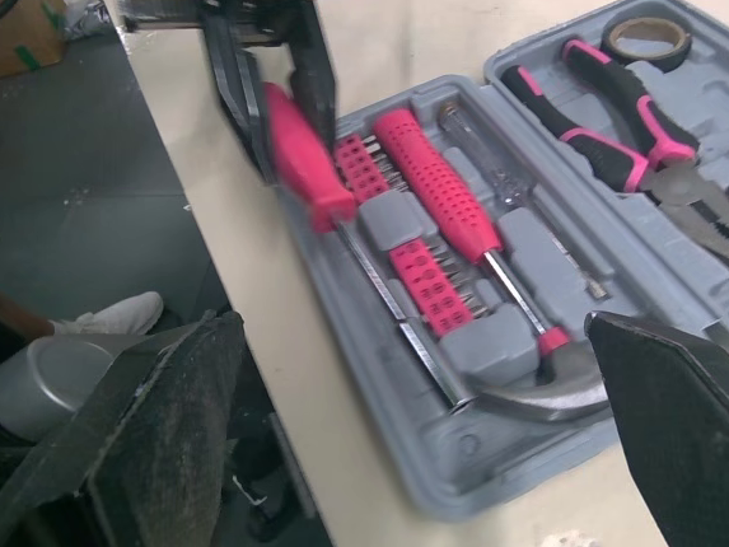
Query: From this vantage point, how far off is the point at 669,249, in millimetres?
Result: 191 millimetres.
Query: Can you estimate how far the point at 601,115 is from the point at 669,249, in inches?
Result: 3.6 inches.
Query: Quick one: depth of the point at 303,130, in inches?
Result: 8.4 inches.
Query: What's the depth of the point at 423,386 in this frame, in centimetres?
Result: 18.4 centimetres.
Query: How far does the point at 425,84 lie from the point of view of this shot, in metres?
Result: 0.265 metres.
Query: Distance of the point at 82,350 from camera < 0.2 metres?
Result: No.
